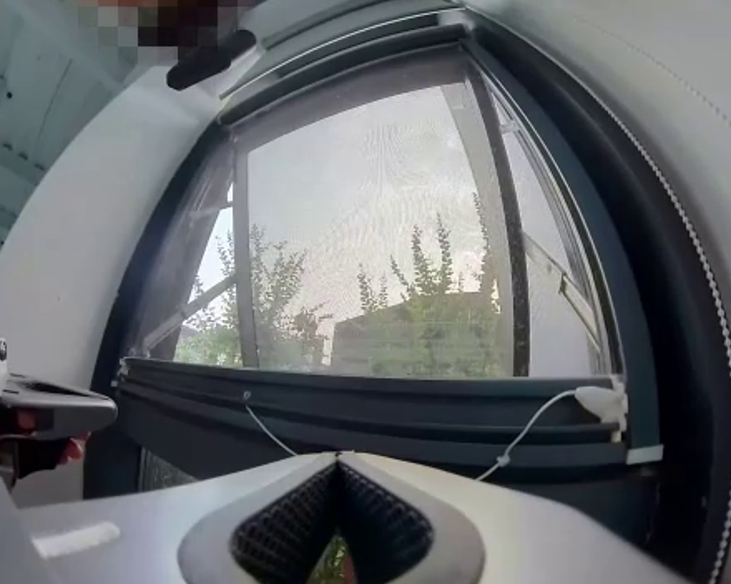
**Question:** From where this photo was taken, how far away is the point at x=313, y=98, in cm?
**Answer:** 59 centimetres.

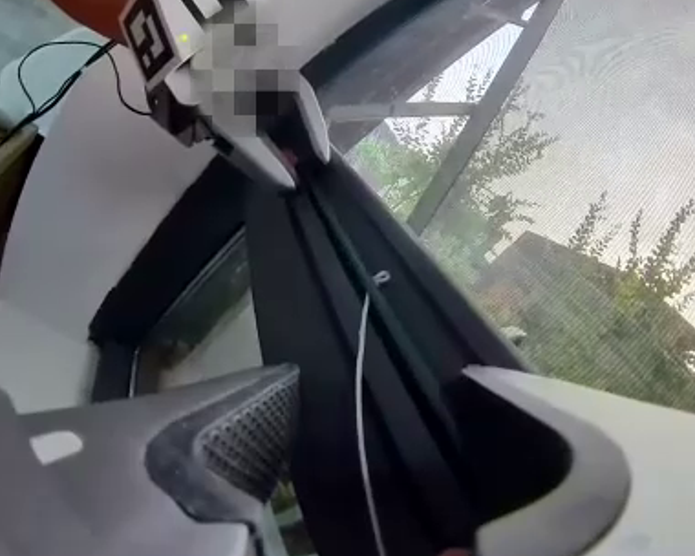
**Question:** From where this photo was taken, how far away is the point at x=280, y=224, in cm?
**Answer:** 19 centimetres.

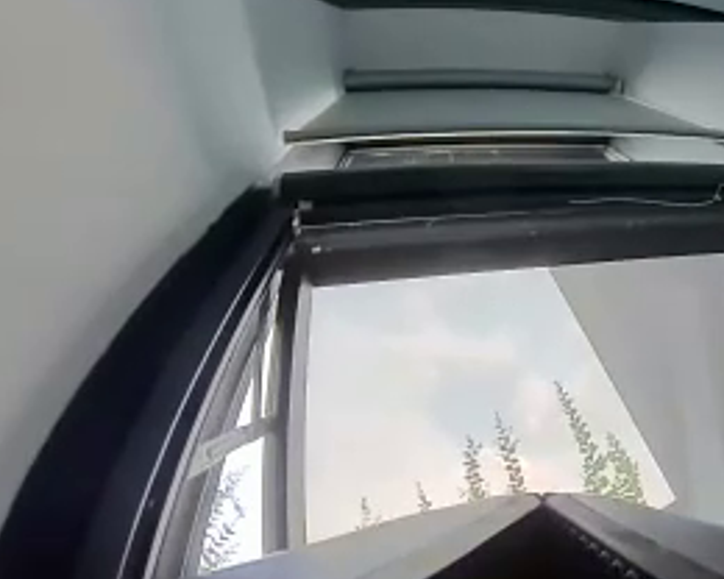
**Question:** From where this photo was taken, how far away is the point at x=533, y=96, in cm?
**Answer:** 90 centimetres.

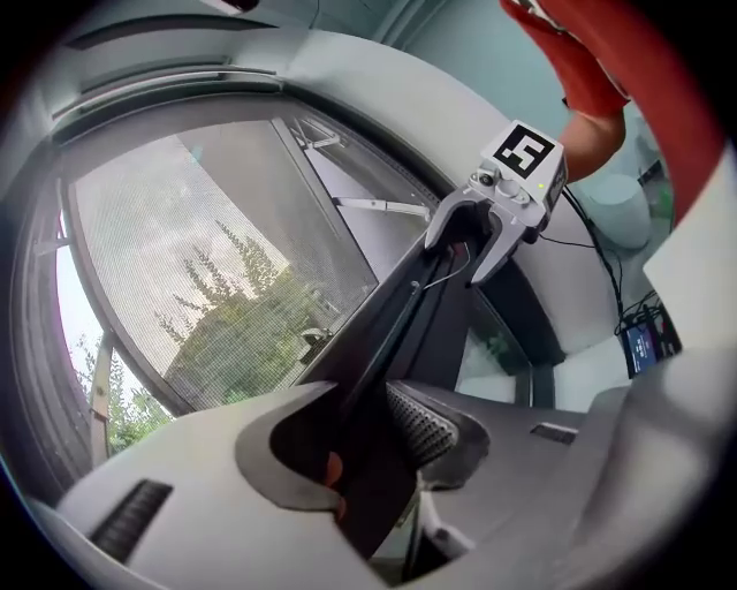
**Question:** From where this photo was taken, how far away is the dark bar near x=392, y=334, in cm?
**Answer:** 13 centimetres.

